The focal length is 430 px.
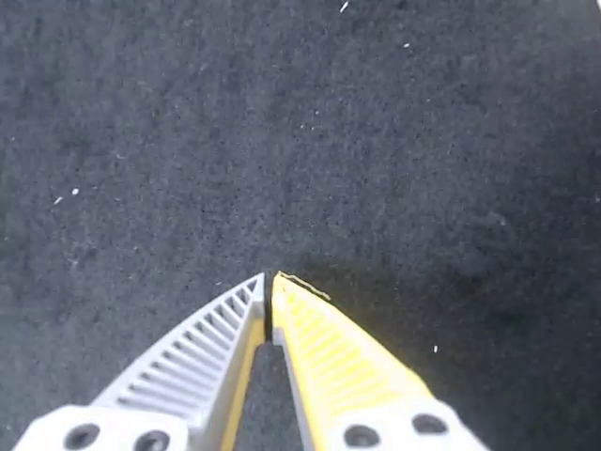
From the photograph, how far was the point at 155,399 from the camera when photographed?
0.266ft

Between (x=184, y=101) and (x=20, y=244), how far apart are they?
0.076m

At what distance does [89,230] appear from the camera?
147 millimetres

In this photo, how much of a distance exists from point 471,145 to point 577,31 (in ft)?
0.158

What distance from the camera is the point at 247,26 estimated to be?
147 millimetres

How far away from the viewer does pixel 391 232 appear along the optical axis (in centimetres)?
13.4

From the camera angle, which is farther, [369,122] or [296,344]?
[369,122]

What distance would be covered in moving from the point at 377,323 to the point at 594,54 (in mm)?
107

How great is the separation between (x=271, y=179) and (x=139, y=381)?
0.075 metres

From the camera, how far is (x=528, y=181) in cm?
13.0

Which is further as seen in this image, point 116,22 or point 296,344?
point 116,22

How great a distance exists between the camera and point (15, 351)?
14.7 centimetres

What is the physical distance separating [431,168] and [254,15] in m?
0.079

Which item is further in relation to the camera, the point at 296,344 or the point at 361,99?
the point at 361,99

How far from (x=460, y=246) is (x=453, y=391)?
4.3 centimetres

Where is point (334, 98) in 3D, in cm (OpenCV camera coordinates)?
(1.5, -4.0, 14.0)

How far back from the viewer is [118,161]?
0.148 m

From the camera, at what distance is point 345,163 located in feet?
0.452

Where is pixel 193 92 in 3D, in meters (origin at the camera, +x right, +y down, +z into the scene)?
(-0.033, -0.044, 0.147)

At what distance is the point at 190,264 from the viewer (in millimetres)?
142

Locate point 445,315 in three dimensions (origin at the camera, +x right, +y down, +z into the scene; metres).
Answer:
(0.047, 0.029, 0.130)
